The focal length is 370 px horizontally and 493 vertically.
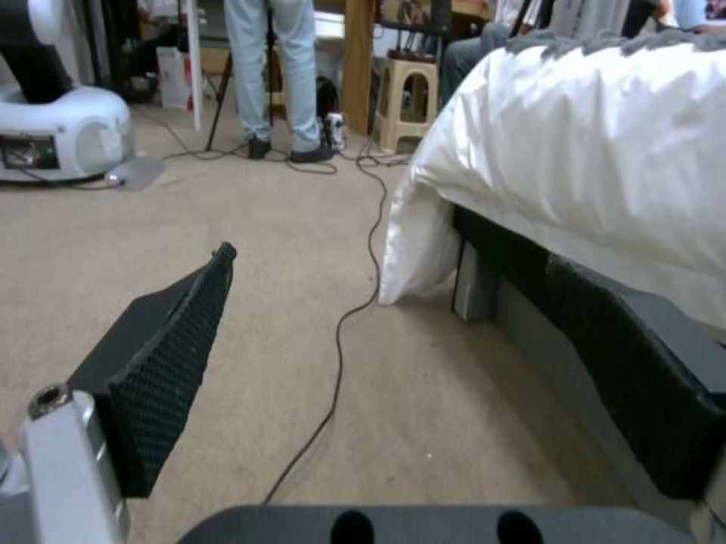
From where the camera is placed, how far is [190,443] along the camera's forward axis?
2.078ft

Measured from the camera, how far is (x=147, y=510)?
1.788ft
